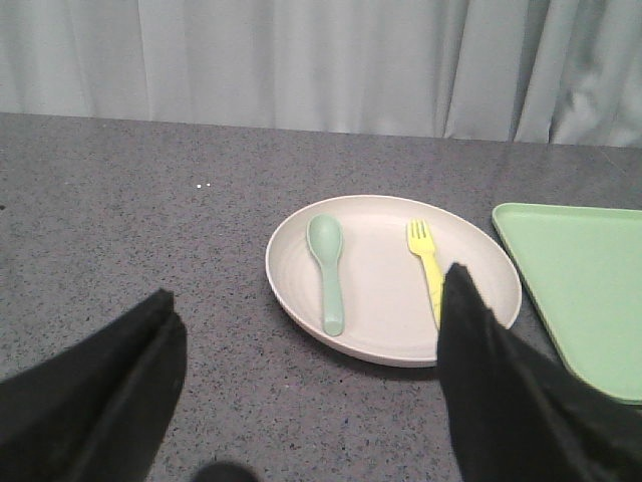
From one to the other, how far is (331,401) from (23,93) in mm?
635

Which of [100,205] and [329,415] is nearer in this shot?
[329,415]

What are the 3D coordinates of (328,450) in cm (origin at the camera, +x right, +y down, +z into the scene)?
(0.4, 14.9, 32.0)

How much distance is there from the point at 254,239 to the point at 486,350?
1.399ft

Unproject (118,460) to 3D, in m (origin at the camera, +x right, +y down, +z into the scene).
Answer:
(-0.033, 0.039, 0.081)

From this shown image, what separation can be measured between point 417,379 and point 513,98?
496mm

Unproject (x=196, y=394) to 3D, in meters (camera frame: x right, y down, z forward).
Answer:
(-0.088, 0.123, 0.348)

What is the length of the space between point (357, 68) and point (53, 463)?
26.48 inches

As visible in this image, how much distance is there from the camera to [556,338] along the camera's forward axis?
400mm

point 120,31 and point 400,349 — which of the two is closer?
point 400,349

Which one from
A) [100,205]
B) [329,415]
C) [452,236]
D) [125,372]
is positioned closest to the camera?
[125,372]

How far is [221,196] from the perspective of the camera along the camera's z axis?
568 millimetres

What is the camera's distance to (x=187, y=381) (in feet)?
1.169

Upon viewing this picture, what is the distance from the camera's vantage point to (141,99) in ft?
2.330

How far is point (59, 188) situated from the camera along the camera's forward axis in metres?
0.560

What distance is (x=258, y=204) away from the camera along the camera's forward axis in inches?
22.01

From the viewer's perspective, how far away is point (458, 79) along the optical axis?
69.5cm

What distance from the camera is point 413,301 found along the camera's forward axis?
43.9cm

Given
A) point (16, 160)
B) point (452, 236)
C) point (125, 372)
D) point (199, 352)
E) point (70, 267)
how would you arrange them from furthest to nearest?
point (16, 160)
point (452, 236)
point (70, 267)
point (199, 352)
point (125, 372)

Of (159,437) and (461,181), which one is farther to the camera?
(461,181)

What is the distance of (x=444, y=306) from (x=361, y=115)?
2.113 ft

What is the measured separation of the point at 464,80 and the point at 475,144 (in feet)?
0.321

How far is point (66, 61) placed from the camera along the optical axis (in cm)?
67.8
